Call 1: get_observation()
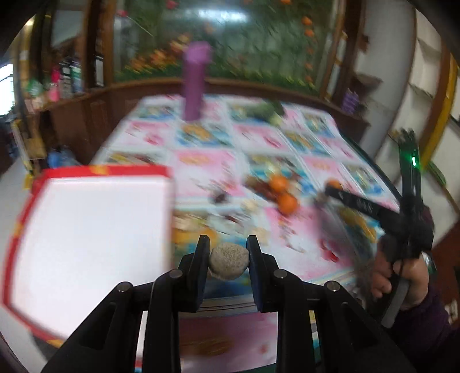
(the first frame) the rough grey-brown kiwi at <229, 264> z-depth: 10.1 centimeters
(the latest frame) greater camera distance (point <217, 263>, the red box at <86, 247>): the red box at <86, 247>
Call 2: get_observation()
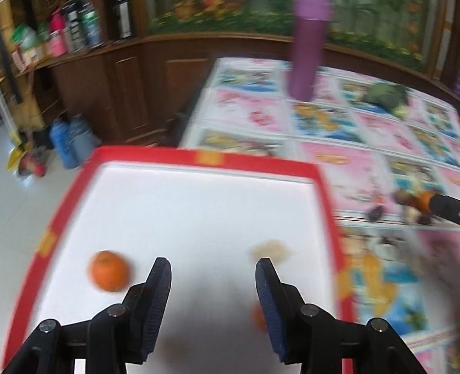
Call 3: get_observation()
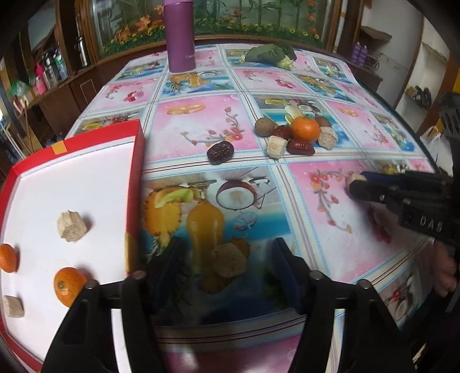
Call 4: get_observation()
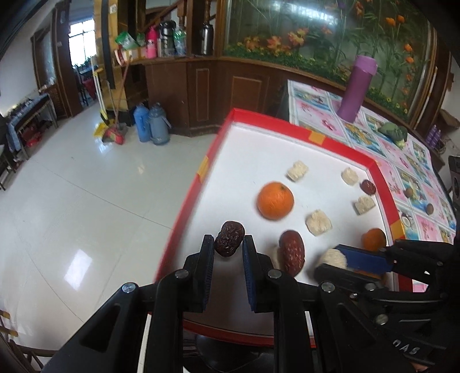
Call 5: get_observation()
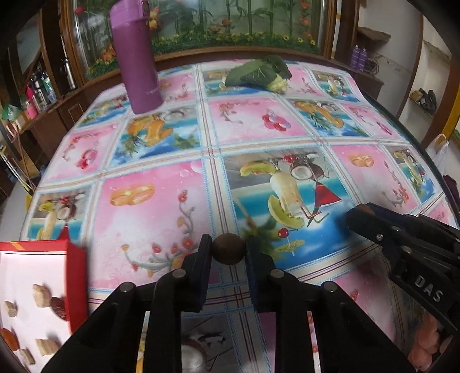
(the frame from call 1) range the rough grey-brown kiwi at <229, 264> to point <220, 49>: 144.3 centimeters
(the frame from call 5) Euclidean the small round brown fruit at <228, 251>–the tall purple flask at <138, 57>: 29.9 centimeters
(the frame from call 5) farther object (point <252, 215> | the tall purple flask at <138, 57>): the tall purple flask at <138, 57>
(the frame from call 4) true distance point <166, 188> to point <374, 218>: 117.9 centimeters
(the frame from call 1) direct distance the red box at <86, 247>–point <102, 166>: 13.1 centimeters
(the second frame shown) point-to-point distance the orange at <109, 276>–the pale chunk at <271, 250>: 13.9 centimeters
